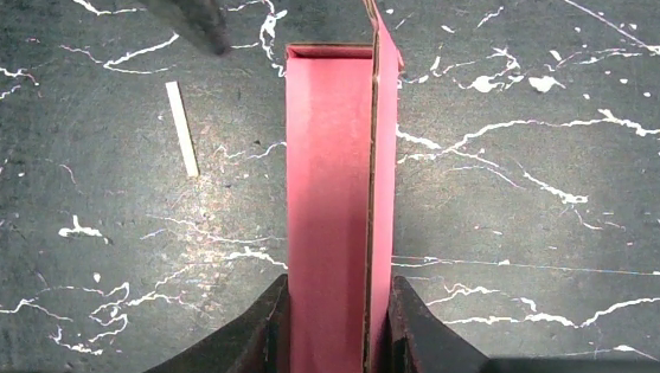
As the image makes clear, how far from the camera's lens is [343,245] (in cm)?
11.3

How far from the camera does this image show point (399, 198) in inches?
7.70

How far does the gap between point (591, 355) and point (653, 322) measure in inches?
1.11

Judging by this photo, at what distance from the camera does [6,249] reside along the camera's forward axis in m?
0.207

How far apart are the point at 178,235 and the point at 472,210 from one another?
0.373 ft

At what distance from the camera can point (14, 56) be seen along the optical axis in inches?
7.83

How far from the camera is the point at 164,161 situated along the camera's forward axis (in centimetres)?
20.0

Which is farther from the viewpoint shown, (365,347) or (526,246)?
(526,246)

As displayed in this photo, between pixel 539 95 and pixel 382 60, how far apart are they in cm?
10.7

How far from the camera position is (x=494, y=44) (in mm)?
188

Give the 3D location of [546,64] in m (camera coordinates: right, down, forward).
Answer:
(0.080, -0.045, 0.188)

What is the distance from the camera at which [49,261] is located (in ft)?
0.676

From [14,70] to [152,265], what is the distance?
8.7 centimetres

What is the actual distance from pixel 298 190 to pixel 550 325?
0.138 metres

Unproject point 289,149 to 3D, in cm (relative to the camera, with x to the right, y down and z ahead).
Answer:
(-0.9, -0.8, 11.4)

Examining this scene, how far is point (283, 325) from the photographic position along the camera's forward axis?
10.8cm

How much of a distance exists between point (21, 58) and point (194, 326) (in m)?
0.118

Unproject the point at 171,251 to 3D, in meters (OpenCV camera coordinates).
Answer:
(-0.061, 0.026, 0.203)

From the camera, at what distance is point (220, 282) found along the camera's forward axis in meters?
0.203

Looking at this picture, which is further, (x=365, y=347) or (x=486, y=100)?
(x=486, y=100)
